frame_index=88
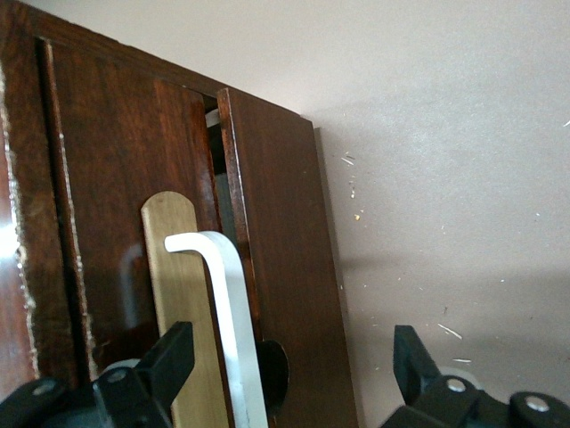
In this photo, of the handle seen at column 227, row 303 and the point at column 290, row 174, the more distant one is the point at column 290, row 174.
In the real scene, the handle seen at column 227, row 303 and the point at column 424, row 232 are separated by 0.164 m, point to point.
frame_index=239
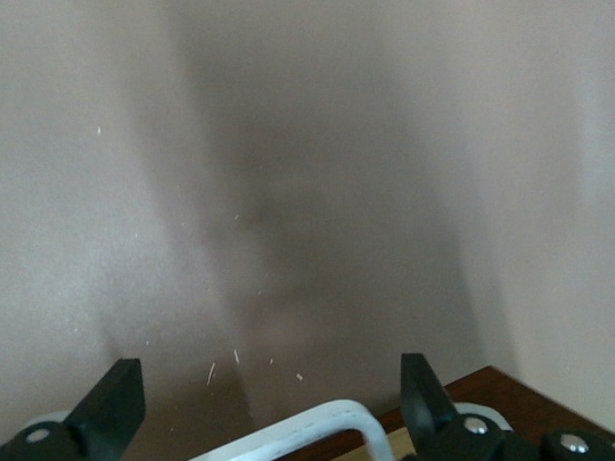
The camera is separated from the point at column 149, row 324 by 0.299 m.
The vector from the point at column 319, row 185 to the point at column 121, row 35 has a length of 0.165 m.
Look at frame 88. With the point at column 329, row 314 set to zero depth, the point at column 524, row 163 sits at -0.040 m.
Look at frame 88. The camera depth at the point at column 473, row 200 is 0.229 m.
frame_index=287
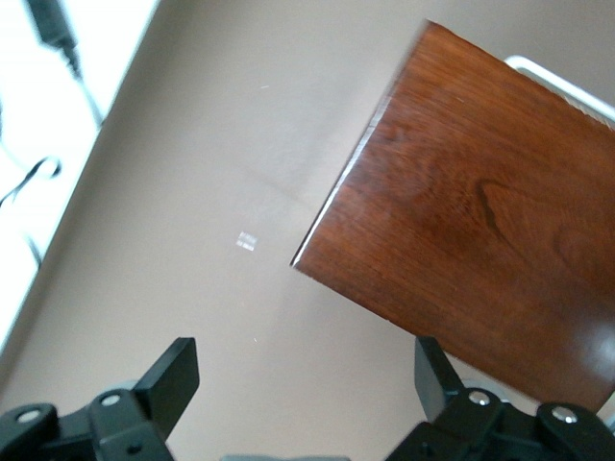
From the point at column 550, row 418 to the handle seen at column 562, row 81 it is 0.392 m.
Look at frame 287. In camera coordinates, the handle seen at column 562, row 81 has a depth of 0.372 m.
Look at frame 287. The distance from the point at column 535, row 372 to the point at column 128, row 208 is 0.588 m.
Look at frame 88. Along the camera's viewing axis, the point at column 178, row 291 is 0.151 m out.
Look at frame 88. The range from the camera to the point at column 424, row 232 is 0.246 m.
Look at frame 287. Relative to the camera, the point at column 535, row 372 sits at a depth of 0.365 m.
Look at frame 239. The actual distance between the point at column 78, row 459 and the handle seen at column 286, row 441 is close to 0.097 m.
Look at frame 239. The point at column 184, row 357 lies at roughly 0.307 m from the camera.
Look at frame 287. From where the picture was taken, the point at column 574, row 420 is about 0.092 m away.
